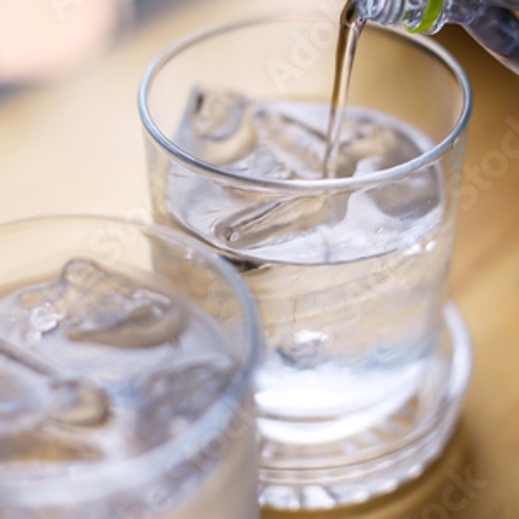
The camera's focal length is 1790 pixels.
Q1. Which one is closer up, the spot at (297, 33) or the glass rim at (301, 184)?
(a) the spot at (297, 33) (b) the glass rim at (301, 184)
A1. b

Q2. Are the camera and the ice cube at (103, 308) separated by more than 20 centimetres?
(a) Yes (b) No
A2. a

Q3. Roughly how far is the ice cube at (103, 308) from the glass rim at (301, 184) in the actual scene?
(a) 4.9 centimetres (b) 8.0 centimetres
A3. a

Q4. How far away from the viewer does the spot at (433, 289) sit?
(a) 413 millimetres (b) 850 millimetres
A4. a

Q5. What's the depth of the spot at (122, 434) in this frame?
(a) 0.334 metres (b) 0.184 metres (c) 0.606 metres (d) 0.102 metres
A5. a

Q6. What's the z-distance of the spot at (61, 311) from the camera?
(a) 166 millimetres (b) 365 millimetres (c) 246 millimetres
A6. b

